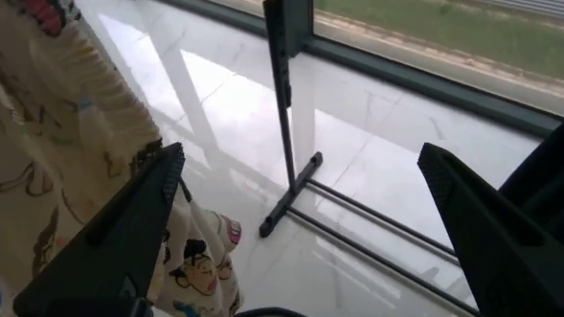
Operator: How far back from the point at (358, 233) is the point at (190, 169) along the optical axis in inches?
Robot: The point at (190, 169) sits 6 inches further back.
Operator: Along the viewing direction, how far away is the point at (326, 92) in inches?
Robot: Roughly 48 inches.
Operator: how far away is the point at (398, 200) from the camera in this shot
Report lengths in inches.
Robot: The depth is 38 inches.
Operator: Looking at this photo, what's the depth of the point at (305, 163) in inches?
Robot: It's about 42 inches away.
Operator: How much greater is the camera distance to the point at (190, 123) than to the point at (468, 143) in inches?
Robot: Approximately 6 inches.
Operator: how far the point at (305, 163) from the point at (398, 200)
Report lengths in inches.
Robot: Just about 13 inches.
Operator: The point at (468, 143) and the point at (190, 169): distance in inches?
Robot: Roughly 37 inches in a straight line.
